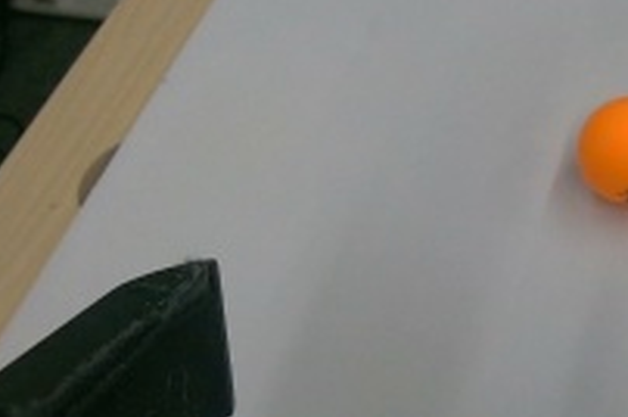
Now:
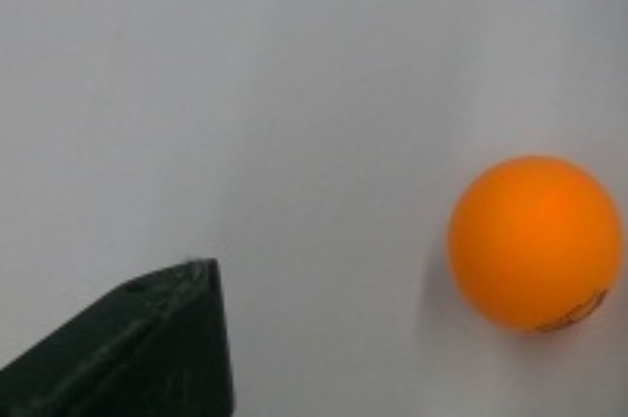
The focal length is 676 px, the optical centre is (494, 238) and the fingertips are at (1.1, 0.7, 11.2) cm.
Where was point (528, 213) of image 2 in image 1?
[627, 122]
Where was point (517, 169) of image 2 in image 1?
[622, 102]
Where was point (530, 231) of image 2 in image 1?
[623, 137]
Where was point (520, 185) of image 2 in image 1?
[624, 108]
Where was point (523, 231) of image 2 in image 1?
[619, 137]
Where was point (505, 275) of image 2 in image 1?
[606, 163]
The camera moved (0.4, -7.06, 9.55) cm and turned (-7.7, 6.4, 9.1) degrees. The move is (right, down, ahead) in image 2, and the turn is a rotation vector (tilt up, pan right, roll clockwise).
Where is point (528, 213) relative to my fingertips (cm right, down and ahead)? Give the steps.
Same point in image 1: (627, 122)
Lens distortion: small
With the camera's turn undone = (627, 122) rotated by (7.7, -6.4, -9.1) degrees = (526, 14)
Disparity in y = 14 - 213 = -199 px
Pixels from centre = 14 - 238 = -224 px
Depth = (focal length * move down - pixels from centre * move ahead) / disparity = (676 * (-7.06) - (-224) * 9.55) / (-199) = (-4772.56 - (-2139.2)) / (-199) = -2633.36 / (-199) = 13.2 cm
Right of the camera = (x - centre x) * depth / focal length = (528 - 494) * 13.2 / 676 = 0.7 cm
Down from the camera = (y - centre y) * depth / focal length = (213 - 238) * 13.2 / 676 = -0.5 cm
From the fingertips = (right, down, depth) - fingertips = (0.7, -0.5, 13.2) - (1.1, 0.7, 11.2) = (-0.4, -1.2, 2.0) cm
Between the fingers? no
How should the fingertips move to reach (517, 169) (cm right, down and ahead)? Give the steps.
Same point in image 1: (622, 102)
Lens distortion: small
With the camera's turn undone = (622, 102) rotated by (7.7, -6.4, -9.1) degrees = (518, -6)
Disparity in y = -6 - 169 = -175 px
Pixels from centre = -6 - 238 = -244 px
Depth = (focal length * move down - pixels from centre * move ahead) / disparity = (676 * (-7.06) - (-244) * 9.55) / (-175) = (-4772.56 - (-2330.2)) / (-175) = -2442.36 / (-175) = 14.0 cm
Right of the camera = (x - centre x) * depth / focal length = (517 - 494) * 14.0 / 676 = 0.5 cm
Down from the camera = (y - centre y) * depth / focal length = (169 - 238) * 14.0 / 676 = -1.4 cm
From the fingertips = (right, down, depth) - fingertips = (0.5, -1.4, 14.0) - (1.1, 0.7, 11.2) = (-0.6, -2.1, 2.8) cm
Between the fingers? no
